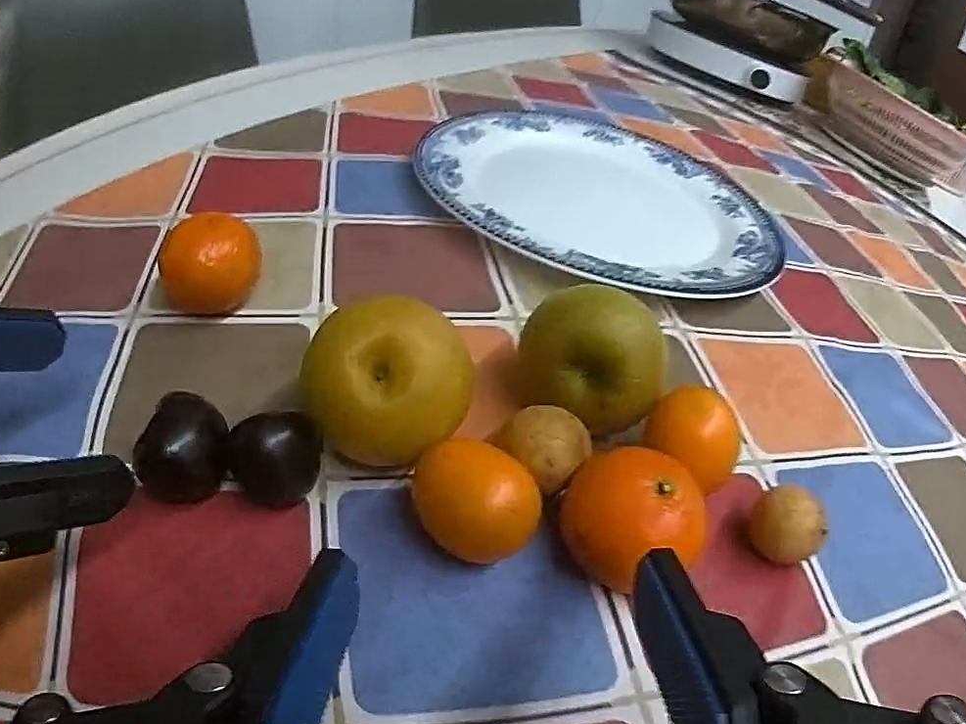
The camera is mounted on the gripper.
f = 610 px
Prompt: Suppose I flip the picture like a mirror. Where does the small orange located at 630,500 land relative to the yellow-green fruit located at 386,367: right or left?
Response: left

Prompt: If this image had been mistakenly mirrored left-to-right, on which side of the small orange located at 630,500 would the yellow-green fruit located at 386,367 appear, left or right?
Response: right

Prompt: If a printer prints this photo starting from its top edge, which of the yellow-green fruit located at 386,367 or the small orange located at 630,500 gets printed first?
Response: the yellow-green fruit

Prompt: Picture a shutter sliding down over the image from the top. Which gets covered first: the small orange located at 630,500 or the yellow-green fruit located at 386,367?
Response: the yellow-green fruit

